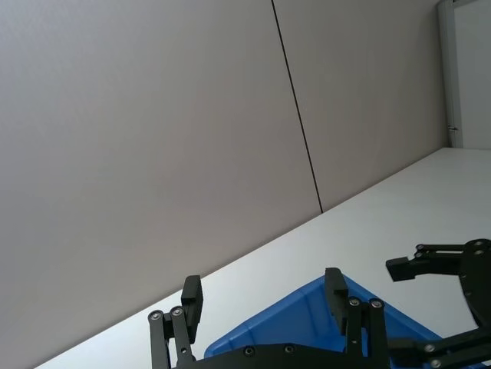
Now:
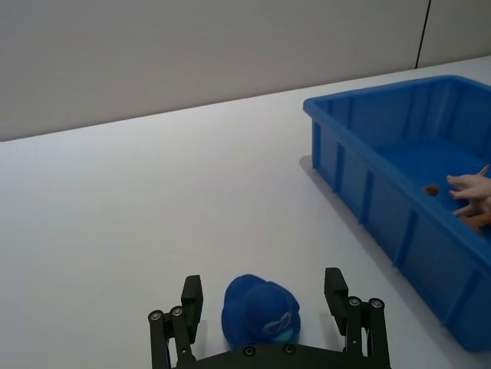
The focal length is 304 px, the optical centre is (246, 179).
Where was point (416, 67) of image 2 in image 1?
[322, 211]
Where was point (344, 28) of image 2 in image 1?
[247, 206]
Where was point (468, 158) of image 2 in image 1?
hidden
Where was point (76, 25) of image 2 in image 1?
out of view
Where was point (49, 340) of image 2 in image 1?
out of view
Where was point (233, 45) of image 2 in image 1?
[148, 255]
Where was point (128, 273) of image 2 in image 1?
out of view
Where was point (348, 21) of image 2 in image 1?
[248, 200]
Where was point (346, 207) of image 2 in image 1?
out of view
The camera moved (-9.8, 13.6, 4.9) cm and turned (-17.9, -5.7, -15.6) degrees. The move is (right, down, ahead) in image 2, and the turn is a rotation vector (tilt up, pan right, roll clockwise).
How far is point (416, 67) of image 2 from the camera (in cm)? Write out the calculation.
In image 1: (322, 211)
Lens distortion: small
Corrected for the turn = (322, 211) rotated by (17.9, 5.7, 15.6) degrees = (357, 140)
Parallax in y = 140 - 67 = 73 px
Pixels from centre = 140 - 179 = -39 px
Depth = (focal length × move down - pixels from centre × move ahead) / parallax = (304 × 13.6 - (-39) × 4.9) / 73 = (4134.4 - (-191.1)) / 73 = 4325.5 / 73 = 59.3 cm
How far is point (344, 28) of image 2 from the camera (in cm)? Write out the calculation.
In image 1: (247, 206)
Lens distortion: small
Corrected for the turn = (247, 206) rotated by (17.9, 5.7, 15.6) degrees = (283, 114)
Parallax in y = 114 - 28 = 86 px
Pixels from centre = 114 - 179 = -65 px
Depth = (focal length × move down - pixels from centre × move ahead) / parallax = (304 × 13.6 - (-65) × 4.9) / 86 = (4134.4 - (-318.5)) / 86 = 4452.9 / 86 = 51.8 cm
